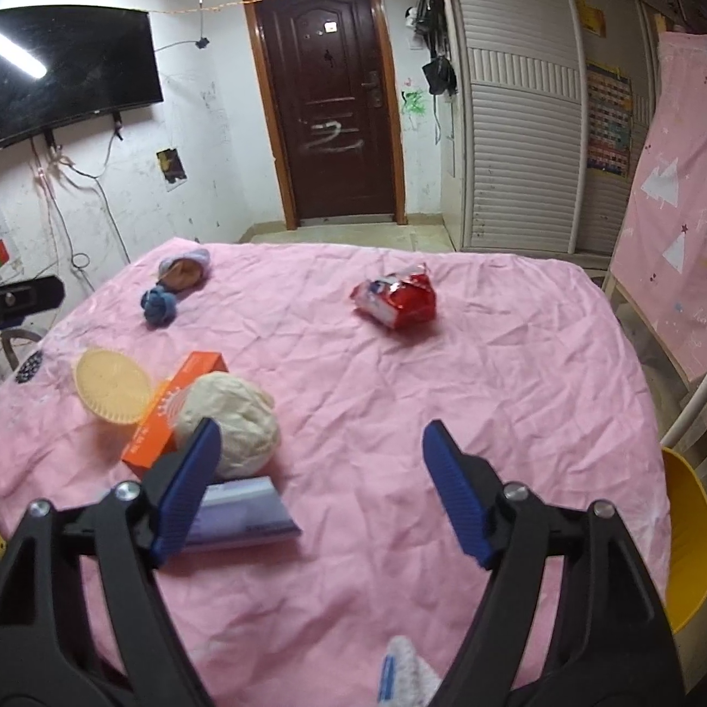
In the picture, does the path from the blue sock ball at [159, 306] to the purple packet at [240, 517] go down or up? down
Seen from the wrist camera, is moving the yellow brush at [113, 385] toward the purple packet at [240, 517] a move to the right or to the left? right
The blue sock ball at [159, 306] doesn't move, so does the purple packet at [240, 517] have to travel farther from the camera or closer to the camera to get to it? farther
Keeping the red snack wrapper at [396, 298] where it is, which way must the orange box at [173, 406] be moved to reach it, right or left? right
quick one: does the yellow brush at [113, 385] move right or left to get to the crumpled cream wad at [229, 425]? right
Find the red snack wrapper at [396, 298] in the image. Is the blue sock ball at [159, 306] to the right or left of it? left
